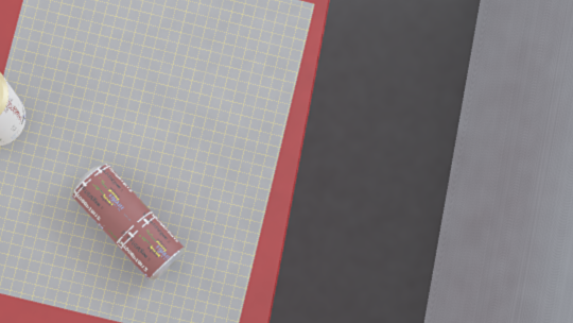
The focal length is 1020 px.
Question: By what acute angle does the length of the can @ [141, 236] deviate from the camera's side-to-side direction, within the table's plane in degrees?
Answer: 47

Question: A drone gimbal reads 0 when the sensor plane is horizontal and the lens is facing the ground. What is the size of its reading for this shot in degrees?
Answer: 11

